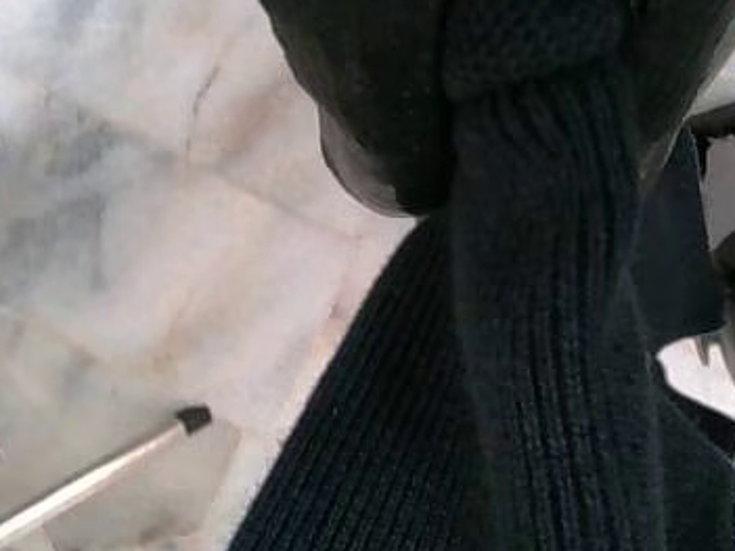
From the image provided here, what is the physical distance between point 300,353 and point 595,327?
862 millimetres

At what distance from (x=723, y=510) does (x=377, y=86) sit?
64 mm

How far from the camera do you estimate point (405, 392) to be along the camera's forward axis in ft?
0.261

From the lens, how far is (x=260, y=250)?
2.890 feet

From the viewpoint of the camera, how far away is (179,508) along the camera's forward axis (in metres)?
1.019

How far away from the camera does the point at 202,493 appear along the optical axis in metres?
1.005

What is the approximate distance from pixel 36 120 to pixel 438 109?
0.888m

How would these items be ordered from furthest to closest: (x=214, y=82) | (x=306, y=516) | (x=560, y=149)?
1. (x=214, y=82)
2. (x=306, y=516)
3. (x=560, y=149)

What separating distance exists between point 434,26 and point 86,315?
3.084 ft

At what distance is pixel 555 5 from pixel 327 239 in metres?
0.809

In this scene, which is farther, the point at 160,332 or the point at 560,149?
the point at 160,332

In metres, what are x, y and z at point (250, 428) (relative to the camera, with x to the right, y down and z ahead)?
(-0.129, 0.171, 0.962)

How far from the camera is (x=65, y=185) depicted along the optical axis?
0.897 meters

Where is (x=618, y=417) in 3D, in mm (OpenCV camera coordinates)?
(19, 11, 62)

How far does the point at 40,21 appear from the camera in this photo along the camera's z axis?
33.12 inches

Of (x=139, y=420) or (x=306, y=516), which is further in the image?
(x=139, y=420)

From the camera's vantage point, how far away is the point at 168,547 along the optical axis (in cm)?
104.3

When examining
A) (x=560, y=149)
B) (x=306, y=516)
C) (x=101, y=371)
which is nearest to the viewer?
(x=560, y=149)

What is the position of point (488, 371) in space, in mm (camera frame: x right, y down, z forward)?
(10, 8, 66)

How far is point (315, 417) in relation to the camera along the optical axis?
0.273ft

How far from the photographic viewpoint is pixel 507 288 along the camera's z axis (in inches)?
2.51

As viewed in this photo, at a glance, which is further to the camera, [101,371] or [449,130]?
[101,371]
